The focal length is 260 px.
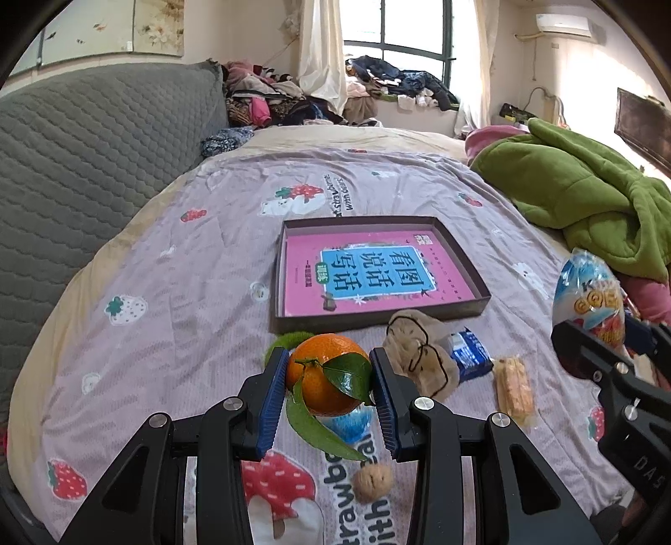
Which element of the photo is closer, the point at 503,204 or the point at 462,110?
the point at 503,204

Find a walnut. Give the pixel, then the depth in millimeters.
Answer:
(373,481), 167 millimeters

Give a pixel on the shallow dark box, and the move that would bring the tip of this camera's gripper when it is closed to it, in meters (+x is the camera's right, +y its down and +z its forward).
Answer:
(377,316), offset (0.057, 0.000, 0.182)

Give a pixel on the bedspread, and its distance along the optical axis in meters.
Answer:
[176, 293], 0.354 meters

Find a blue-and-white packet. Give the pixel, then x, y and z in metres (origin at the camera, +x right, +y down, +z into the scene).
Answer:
(469, 356), at (0.155, 0.078, 0.254)

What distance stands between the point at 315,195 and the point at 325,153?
13.04 inches

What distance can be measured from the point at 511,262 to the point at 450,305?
0.232 m

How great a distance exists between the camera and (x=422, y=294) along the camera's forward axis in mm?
364

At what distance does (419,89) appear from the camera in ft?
6.822

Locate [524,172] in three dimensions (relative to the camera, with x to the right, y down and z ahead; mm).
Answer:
(592, -354, 570)

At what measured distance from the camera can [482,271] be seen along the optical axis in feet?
1.327

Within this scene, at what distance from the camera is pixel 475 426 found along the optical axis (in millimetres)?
67

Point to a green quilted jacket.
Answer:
(587,188)

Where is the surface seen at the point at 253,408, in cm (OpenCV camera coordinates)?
(-2.5, 3.8, 7.3)

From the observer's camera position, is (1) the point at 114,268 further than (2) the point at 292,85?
No

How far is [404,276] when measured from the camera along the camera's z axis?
392 mm

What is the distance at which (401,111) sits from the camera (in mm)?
2246

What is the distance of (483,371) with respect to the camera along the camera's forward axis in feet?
0.835

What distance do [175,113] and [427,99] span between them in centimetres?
251.3

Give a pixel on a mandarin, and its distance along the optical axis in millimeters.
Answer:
(321,380), 96 millimeters

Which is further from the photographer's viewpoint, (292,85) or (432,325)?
(292,85)

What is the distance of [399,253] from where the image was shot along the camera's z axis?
1.427ft

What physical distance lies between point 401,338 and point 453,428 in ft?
0.648
